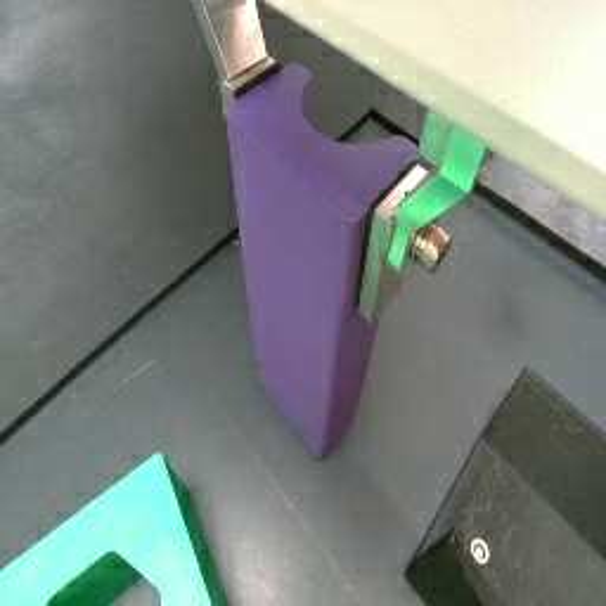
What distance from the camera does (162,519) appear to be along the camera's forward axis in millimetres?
163

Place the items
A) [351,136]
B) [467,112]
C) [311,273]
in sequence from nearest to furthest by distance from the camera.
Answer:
[467,112] < [311,273] < [351,136]

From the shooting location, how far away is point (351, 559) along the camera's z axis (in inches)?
7.84

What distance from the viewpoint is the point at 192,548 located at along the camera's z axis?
6.26 inches

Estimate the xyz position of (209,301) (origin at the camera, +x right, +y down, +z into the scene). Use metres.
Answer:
(-0.064, -0.001, 0.276)

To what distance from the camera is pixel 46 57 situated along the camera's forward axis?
0.228 m

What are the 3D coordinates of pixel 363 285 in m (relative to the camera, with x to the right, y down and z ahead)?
(0.023, -0.005, 0.129)

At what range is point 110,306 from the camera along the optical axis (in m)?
0.254

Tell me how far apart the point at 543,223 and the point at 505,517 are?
18.0 centimetres

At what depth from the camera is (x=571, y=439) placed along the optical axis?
0.640ft

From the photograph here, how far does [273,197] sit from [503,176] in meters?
0.254

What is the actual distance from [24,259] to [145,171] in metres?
0.086

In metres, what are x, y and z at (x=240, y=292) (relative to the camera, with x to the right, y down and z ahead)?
(-0.042, -0.006, 0.279)

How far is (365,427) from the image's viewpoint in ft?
0.761

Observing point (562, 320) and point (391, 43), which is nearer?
point (391, 43)

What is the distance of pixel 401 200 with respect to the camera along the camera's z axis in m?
0.108

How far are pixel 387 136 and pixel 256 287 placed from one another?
23.9 centimetres

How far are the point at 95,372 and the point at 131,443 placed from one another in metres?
0.050

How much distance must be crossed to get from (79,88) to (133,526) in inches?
8.11

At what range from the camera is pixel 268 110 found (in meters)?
0.130

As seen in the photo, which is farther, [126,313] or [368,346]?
[126,313]

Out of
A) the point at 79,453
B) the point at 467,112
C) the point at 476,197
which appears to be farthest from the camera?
the point at 476,197

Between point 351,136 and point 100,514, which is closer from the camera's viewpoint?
point 100,514
